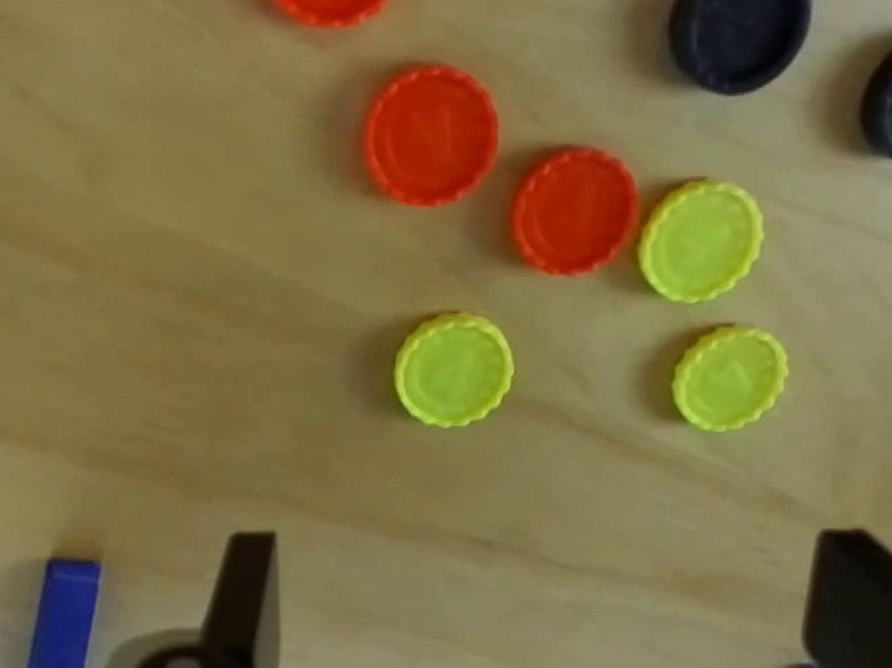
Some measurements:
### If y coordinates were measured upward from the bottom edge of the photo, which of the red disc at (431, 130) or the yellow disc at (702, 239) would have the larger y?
The red disc.

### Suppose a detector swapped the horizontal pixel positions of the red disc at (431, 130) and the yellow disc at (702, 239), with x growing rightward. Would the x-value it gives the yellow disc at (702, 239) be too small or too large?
Too small.

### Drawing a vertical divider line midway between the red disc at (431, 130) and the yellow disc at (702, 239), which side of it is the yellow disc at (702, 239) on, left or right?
Right.

